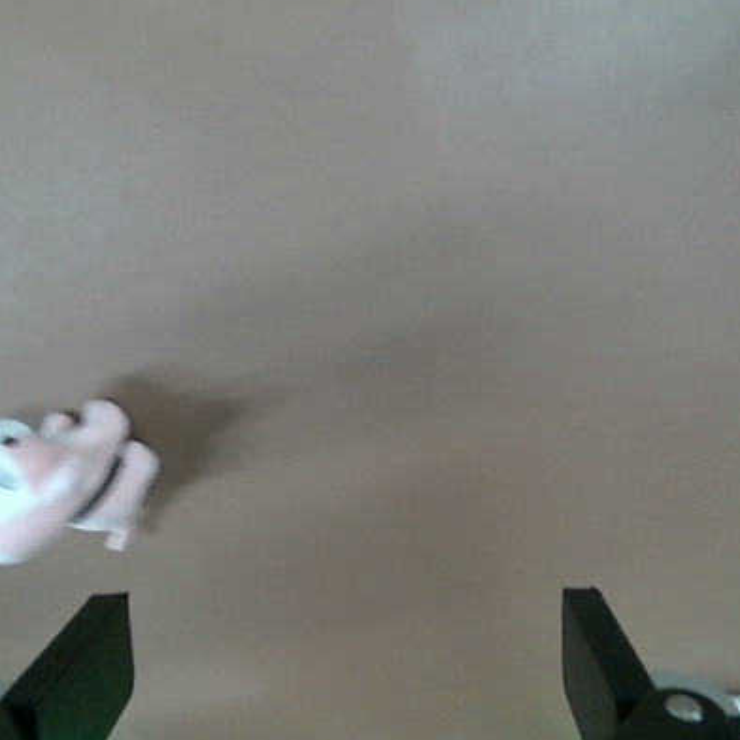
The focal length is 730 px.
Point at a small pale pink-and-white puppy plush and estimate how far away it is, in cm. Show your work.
Position in the image: (10, 487)
Edge pixels: (23, 423), (45, 545)
Span in pixels = sqrt((45 - 23)^2 + (545 - 423)^2) = 124 px
Real span: about 10.2 cm
Distance from the camera = focal length * real span / span in pixels = 730 * 10.2 / 124 = 60.0 cm
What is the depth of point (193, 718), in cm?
80.0
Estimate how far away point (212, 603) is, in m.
0.75
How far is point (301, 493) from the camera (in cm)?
69.5
